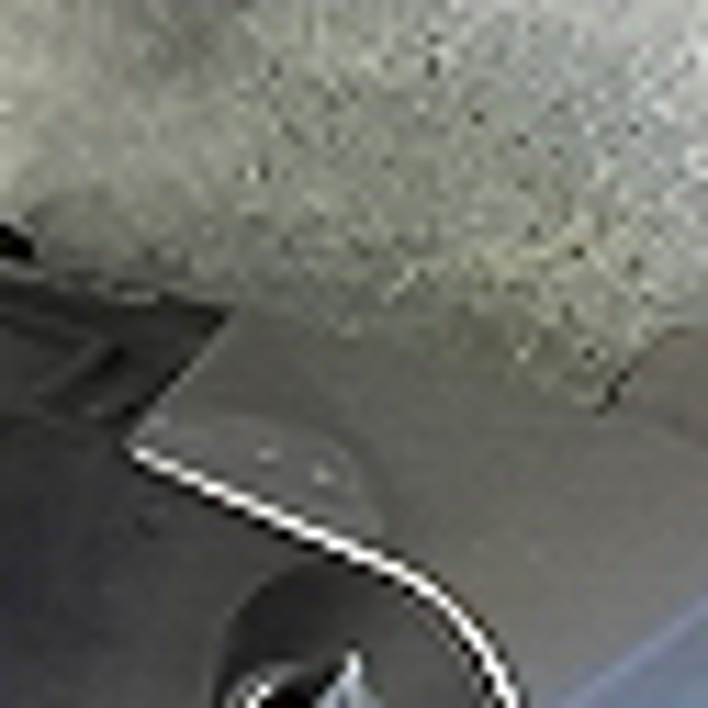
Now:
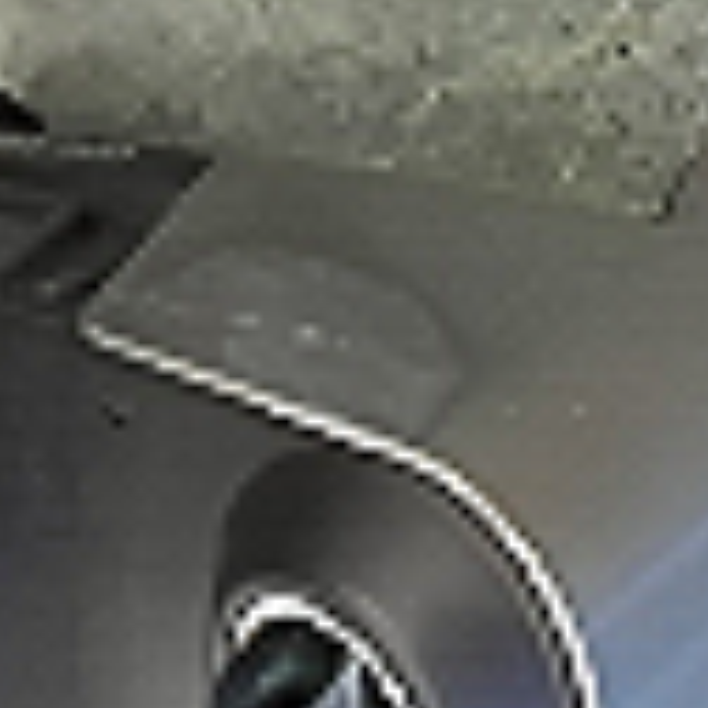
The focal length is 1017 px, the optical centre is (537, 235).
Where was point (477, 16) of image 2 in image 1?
[456, 212]
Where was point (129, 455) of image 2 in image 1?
[155, 559]
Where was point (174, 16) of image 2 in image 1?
[181, 175]
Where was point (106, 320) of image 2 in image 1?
[156, 444]
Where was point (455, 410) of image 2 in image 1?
[437, 544]
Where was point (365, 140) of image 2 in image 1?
[343, 305]
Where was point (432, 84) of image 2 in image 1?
[410, 264]
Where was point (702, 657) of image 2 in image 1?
out of view
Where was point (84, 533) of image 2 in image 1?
[97, 626]
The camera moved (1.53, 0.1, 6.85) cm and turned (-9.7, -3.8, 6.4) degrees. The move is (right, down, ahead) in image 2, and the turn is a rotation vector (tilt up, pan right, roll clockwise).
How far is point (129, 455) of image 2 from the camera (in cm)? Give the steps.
Match in image 1: (155, 559)
Lens distortion: small
Corrected for the turn = (155, 559) rotated by (9.7, 3.8, -6.4) degrees = (270, 407)
Parallax in x = 270 - 129 = 141 px
Pixels from centre = 270 - 537 = -267 px
Depth = (focal length * move right - pixels from centre * move ahead) / parallax = (1017 * 1.53 - (-267) * 6.85) / 141 = (1556.01 - (-1828.95)) / 141 = 3384.96 / 141 = 24.0 cm
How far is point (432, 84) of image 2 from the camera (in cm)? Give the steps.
Match in image 1: (410, 264)
Lens distortion: small
Corrected for the turn = (410, 264) rotated by (9.7, 3.8, -6.4) degrees = (472, 102)
Parallax in x = 472 - 432 = 40 px
Pixels from centre = 472 - 537 = -65 px
Depth = (focal length * move right - pixels from centre * move ahead) / parallax = (1017 * 1.53 - (-65) * 6.85) / 40 = (1556.01 - (-445.25)) / 40 = 2001.26 / 40 = 50.0 cm
